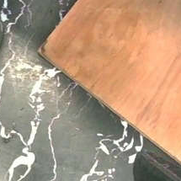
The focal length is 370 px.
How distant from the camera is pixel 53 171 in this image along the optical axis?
15.52 inches

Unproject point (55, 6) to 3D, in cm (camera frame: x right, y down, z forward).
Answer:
(-4.0, -9.3, 41.0)

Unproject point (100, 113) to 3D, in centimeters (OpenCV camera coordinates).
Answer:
(1.0, 2.5, 40.9)

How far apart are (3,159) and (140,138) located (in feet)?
0.499

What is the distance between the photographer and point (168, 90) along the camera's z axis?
1.345 feet

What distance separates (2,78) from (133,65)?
0.143 metres

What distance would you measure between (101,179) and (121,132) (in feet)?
0.185

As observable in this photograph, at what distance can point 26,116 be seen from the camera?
394mm

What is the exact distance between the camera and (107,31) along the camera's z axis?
0.404 m

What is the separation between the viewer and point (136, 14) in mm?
411

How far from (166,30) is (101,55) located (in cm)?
7.6

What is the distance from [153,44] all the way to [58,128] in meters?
0.137

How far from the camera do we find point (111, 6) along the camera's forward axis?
1.337ft

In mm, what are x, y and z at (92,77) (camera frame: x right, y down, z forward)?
(1, -13, 397)

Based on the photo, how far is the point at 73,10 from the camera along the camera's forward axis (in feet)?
1.313

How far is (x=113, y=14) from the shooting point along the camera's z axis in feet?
1.335

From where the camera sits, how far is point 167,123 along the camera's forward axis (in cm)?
40.7
